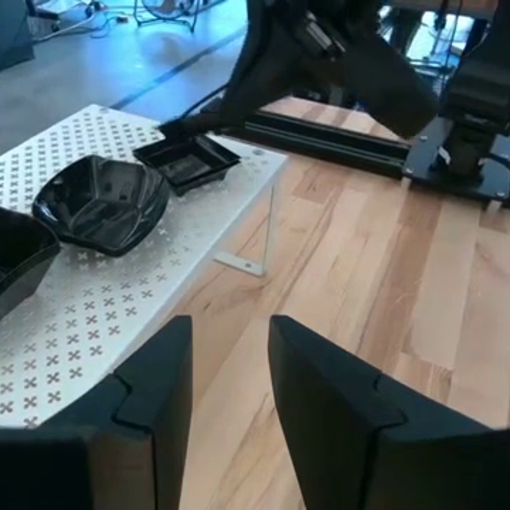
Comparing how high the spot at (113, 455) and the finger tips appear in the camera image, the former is lower.
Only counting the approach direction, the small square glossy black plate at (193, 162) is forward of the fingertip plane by 25.9 cm.
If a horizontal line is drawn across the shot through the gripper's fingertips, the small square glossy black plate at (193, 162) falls above it.
